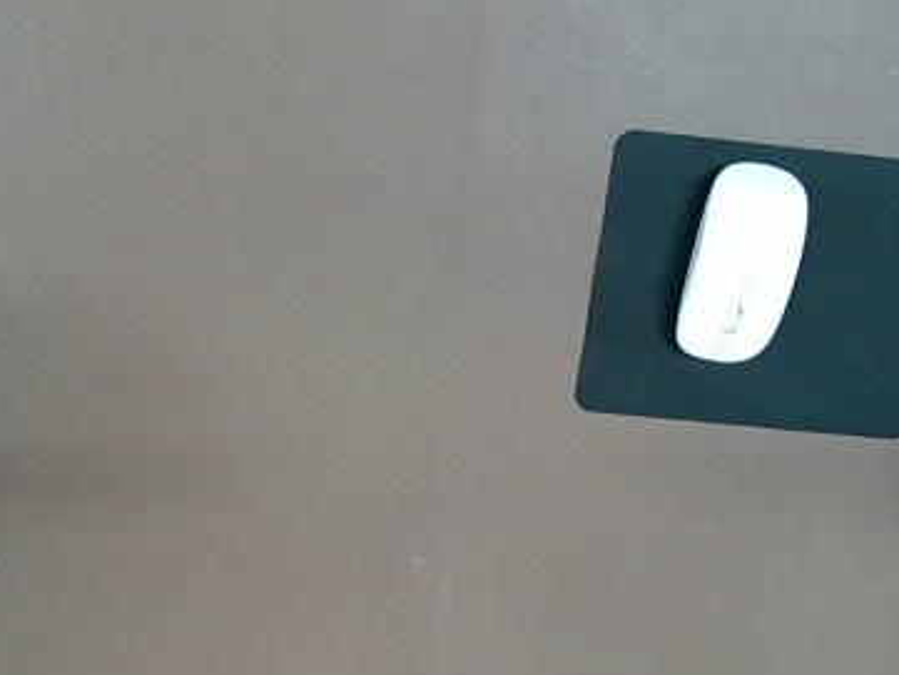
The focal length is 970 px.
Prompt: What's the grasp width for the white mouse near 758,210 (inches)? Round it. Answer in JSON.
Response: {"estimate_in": 2}

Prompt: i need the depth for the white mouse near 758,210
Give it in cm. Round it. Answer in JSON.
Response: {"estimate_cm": 52}

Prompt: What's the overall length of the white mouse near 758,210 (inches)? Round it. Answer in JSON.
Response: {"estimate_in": 4}

